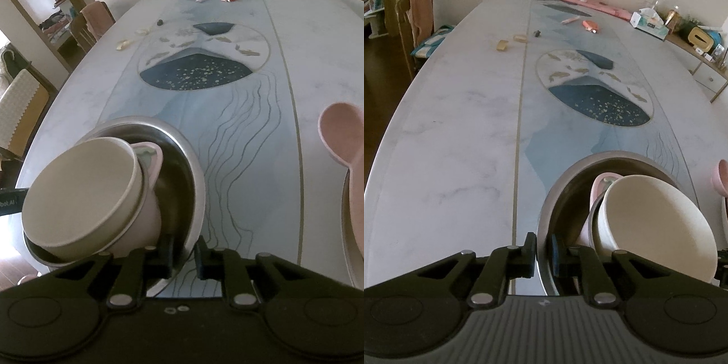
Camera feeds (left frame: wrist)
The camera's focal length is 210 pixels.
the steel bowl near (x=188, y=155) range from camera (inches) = 6.2
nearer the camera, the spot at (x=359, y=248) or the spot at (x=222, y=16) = spot at (x=359, y=248)
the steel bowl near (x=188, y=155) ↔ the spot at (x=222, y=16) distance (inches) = 17.2
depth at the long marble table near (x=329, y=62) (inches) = 9.6
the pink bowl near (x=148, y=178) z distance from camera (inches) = 5.7
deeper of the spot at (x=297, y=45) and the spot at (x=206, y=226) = spot at (x=297, y=45)
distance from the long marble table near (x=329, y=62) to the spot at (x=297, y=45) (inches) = 2.7
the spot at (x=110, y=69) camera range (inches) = 14.9
